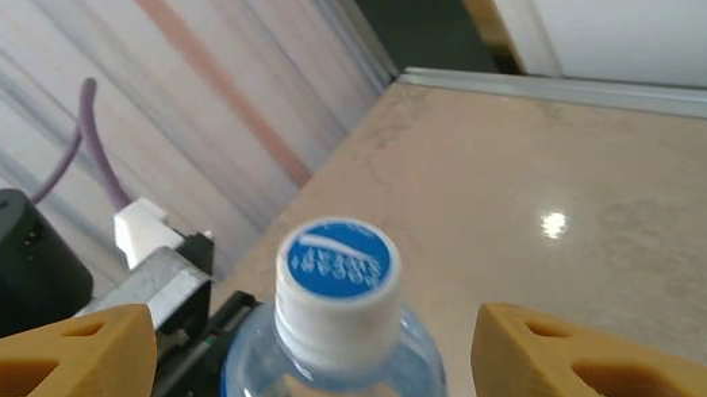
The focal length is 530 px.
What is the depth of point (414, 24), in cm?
276.9
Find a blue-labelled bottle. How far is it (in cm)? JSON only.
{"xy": [335, 378], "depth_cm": 12.6}
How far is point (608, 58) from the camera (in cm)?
73.0
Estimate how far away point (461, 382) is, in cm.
50.6
